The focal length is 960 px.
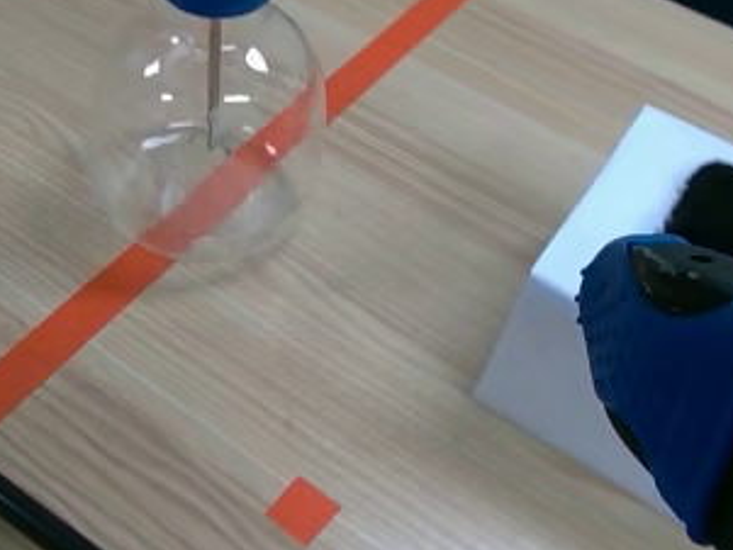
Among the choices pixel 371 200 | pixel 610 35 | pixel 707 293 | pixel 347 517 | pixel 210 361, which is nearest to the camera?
pixel 707 293

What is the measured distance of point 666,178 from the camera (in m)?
0.347

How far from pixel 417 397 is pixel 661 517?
95 mm

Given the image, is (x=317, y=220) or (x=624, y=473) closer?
(x=624, y=473)

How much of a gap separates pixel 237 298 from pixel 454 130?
5.78 inches

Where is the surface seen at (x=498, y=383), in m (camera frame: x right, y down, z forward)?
(0.047, 0.039, 0.353)

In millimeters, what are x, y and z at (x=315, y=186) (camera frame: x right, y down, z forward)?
(-23, -39, 412)

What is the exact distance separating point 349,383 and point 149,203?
10.2 centimetres

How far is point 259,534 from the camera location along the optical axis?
0.324m

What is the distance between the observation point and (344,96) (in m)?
0.467

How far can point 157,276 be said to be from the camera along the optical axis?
0.383 metres

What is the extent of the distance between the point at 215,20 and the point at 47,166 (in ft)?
0.431

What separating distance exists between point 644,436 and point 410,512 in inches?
9.55

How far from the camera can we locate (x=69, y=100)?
43.7 cm

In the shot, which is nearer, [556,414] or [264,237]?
[556,414]

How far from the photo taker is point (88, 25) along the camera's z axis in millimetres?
473

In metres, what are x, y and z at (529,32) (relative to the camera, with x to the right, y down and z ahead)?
(0.087, -0.131, 0.520)

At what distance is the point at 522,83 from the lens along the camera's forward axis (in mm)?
492

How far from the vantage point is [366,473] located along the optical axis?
344 mm

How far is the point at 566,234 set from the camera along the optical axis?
324 millimetres

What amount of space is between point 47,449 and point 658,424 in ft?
0.893

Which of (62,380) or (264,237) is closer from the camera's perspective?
(62,380)

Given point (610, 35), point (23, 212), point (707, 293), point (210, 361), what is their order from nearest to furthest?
1. point (707, 293)
2. point (210, 361)
3. point (23, 212)
4. point (610, 35)
